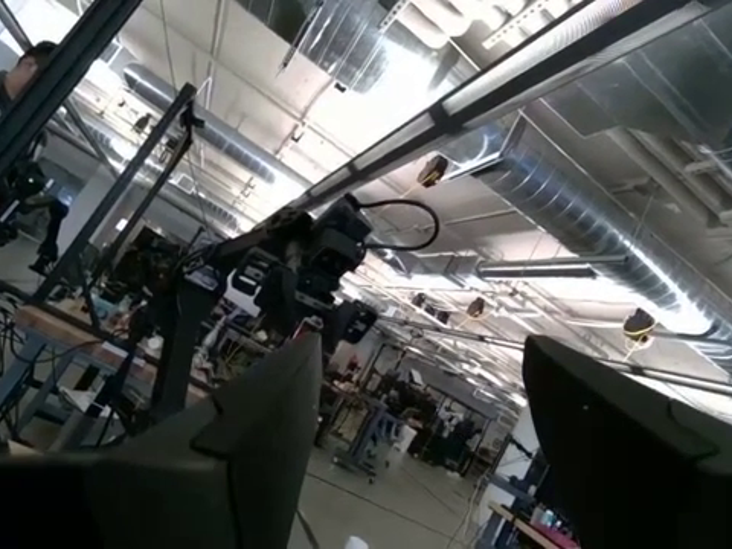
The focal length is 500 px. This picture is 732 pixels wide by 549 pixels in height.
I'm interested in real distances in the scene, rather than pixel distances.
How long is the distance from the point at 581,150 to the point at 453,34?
3.881 feet

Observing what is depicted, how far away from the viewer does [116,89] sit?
4763 millimetres

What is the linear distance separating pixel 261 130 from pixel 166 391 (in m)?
4.527

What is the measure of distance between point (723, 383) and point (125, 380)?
462.3 centimetres

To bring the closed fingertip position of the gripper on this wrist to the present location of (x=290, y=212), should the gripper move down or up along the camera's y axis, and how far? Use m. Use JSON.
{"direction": "up", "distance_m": 0.106}

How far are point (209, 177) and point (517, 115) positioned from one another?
11.170ft

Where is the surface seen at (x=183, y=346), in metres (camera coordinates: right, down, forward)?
(-0.286, 0.114, 0.790)

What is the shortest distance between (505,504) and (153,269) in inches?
127.87

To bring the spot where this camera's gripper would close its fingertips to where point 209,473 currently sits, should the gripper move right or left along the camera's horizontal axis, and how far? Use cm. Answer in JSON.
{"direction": "left", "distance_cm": 3.1}

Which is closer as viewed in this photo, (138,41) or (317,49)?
(317,49)

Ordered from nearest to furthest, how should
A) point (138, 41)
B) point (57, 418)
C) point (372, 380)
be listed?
point (57, 418)
point (138, 41)
point (372, 380)

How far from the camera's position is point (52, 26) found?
4.383 m

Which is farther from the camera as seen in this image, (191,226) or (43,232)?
(191,226)

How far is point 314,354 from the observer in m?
0.098

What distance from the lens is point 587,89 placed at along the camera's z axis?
195.2 centimetres

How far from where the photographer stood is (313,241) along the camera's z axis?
26.29 inches

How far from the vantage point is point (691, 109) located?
5.883 feet

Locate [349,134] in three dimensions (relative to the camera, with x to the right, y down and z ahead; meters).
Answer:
(-0.130, -1.171, 4.160)

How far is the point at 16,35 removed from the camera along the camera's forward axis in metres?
4.268

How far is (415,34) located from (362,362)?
388.1 centimetres

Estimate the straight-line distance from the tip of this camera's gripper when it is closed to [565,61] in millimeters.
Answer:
1733

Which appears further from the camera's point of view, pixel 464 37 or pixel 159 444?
pixel 464 37

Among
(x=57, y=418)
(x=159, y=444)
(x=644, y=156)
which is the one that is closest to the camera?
(x=159, y=444)

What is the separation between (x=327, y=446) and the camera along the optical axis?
5369mm

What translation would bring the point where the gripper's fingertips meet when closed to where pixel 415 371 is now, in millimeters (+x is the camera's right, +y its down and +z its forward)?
(558, 1088, 5556)

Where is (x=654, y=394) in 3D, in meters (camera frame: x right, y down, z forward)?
(0.045, 0.018, 0.074)

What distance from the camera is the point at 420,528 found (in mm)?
4423
